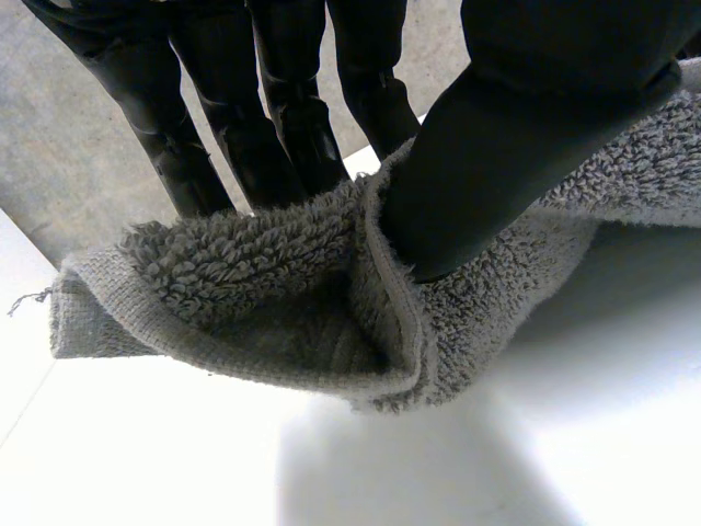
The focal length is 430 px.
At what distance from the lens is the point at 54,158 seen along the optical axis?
2.029 ft

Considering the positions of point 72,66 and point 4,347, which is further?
point 72,66

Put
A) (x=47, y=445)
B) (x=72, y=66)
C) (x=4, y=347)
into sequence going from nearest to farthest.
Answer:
(x=47, y=445) → (x=4, y=347) → (x=72, y=66)

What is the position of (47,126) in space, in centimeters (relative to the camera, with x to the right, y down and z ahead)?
(-43.1, -19.9, 60.4)

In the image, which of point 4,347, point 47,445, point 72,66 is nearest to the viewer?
point 47,445

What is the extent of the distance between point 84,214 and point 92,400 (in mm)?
357

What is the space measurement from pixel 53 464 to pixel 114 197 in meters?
0.426

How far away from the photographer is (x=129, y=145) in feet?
2.102

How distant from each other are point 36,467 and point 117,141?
0.458m

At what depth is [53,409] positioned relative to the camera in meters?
0.428

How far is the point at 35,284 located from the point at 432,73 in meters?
0.691

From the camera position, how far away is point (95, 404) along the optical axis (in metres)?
0.402

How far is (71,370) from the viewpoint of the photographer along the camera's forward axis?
485 mm

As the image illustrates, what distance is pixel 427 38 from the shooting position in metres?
0.712

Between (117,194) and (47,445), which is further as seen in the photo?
(117,194)

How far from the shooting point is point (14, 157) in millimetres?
605

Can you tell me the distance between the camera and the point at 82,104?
60.7 cm

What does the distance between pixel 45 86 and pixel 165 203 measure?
217 millimetres

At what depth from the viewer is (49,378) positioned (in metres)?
0.486

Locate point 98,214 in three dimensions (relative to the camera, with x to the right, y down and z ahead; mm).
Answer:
(-392, -81, 660)

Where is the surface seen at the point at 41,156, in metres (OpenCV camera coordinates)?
(-0.447, -0.159, 0.613)

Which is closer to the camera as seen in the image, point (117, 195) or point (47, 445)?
point (47, 445)

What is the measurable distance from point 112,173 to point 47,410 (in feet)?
1.190
